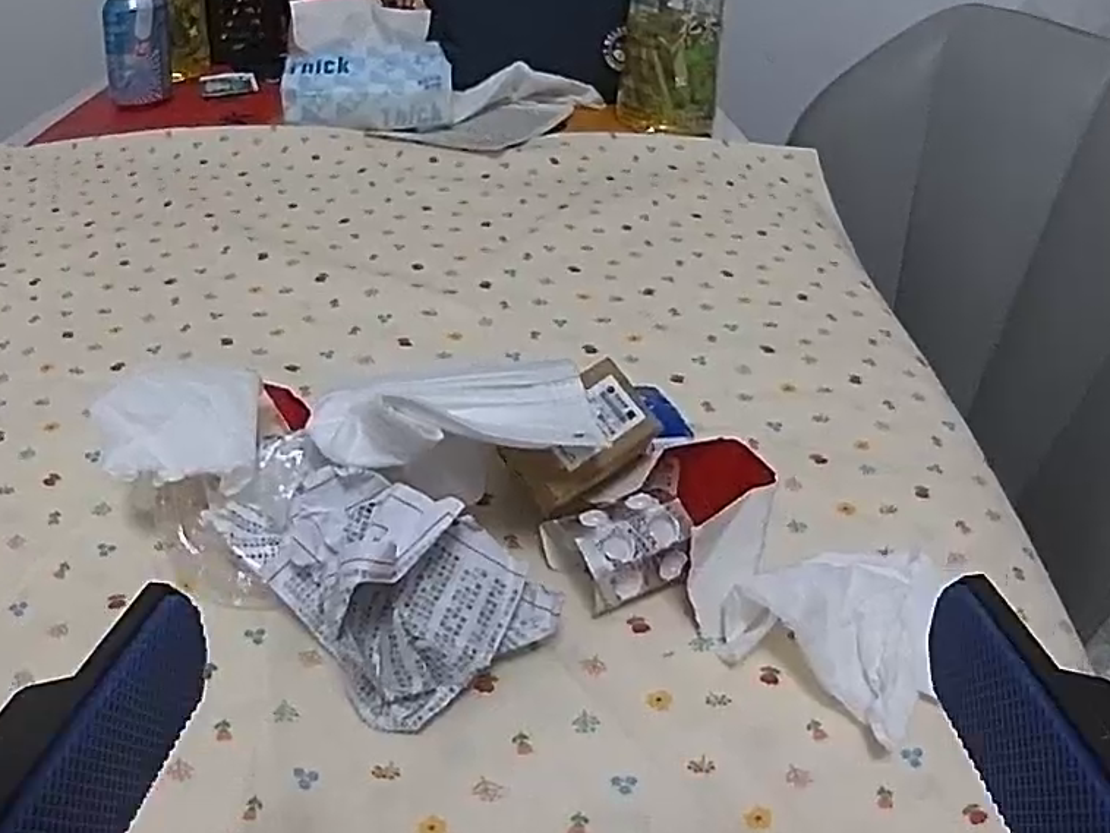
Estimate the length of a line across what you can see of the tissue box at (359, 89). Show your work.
True span ≈ 13.5 cm
Edges: (281, 92), (450, 86)
Span in pixels = √((450 - 281)² + (92 - 86)²) = 169 px
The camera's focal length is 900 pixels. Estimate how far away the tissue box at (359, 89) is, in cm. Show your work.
Depth = focal length × true span / span in pixels = 900 × 13.5 / 169 = 71.9 cm
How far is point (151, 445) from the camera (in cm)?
28.8
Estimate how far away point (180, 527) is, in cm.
28.8
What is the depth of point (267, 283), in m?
0.48
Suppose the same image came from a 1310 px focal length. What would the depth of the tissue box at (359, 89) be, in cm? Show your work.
Depth = focal length × true span / span in pixels = 1310 × 13.5 / 169 = 104.6 cm
